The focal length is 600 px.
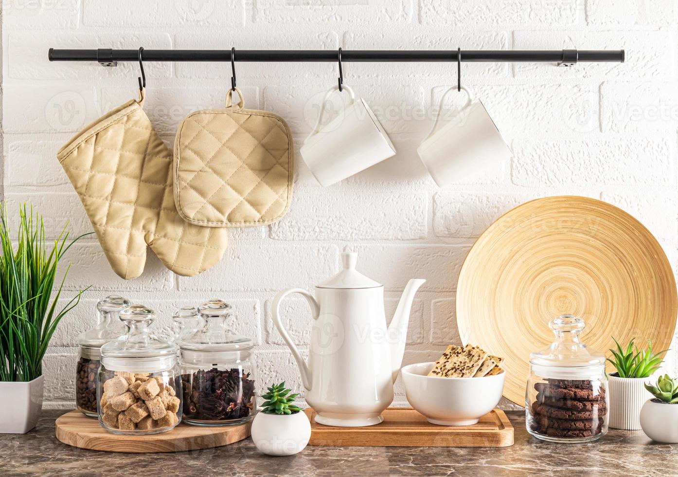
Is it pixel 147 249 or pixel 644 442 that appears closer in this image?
pixel 644 442

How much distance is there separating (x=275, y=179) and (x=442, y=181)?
296mm

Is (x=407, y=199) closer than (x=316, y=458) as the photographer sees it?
No

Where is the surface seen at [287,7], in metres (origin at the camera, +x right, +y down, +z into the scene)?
(-0.09, -0.42, 1.11)

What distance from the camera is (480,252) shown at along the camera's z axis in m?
1.09

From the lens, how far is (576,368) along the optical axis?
91 centimetres

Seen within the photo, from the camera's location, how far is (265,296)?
1120 mm

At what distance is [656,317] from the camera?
1.08m

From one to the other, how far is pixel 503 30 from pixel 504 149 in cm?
27

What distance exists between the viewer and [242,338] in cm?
100

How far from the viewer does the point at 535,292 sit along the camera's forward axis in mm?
1109

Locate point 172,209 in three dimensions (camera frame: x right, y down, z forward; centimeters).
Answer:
(-30, -5, 108)

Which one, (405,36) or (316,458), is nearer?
(316,458)

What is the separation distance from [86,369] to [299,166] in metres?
0.51

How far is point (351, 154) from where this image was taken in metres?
1.01

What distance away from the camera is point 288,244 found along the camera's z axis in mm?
1121

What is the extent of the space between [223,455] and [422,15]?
0.82 meters

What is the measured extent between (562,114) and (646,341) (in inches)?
17.2

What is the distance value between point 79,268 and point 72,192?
0.14m

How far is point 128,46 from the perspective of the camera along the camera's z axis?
1.11 m

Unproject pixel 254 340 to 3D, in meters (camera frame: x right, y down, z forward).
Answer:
(-0.16, 0.19, 1.12)
